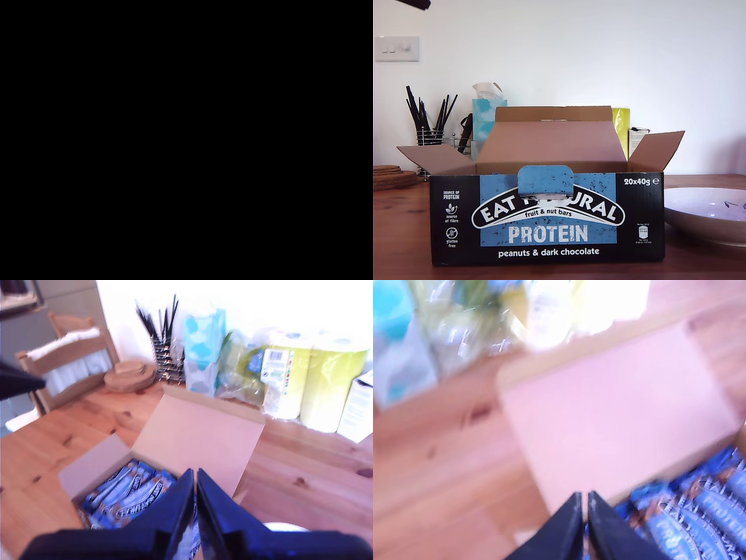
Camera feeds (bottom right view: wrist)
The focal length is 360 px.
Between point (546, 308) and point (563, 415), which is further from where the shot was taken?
Point (546, 308) lies farther out.
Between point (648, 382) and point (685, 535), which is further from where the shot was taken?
Point (648, 382) lies farther out.
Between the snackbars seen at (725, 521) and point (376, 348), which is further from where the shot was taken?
Point (376, 348) lies farther out.
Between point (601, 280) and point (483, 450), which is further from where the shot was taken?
Point (601, 280) lies farther out.
